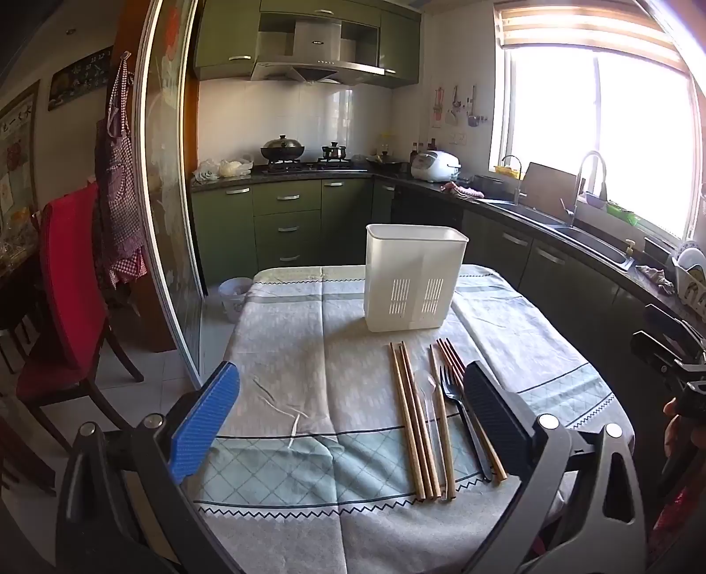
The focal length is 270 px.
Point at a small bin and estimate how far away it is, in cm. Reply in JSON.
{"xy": [413, 264], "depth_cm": 36.6}
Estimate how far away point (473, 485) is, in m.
0.20
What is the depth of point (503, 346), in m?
0.40
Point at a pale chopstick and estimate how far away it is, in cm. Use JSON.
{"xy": [396, 365], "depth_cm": 35.7}
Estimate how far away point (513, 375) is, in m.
0.34
